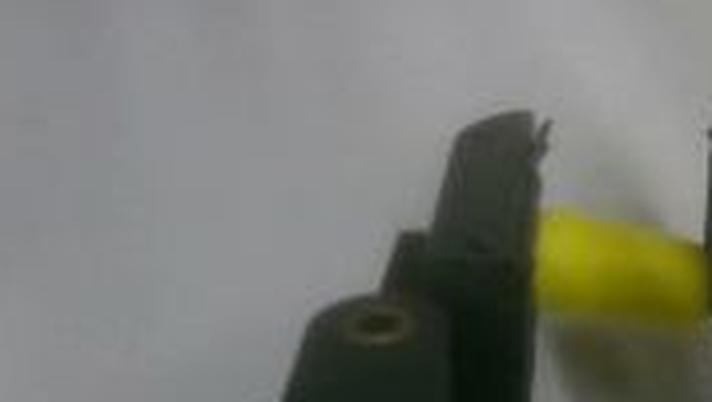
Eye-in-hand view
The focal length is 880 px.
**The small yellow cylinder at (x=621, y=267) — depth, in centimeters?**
8.4 cm.

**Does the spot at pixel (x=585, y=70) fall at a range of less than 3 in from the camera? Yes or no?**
no

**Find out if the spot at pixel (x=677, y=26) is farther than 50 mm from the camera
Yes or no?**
yes

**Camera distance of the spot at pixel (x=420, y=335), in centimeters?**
Roughly 6.7 cm.

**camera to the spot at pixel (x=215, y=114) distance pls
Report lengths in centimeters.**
Close to 14.6 cm.

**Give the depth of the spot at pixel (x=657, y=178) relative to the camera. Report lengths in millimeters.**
Maybe 123 mm.

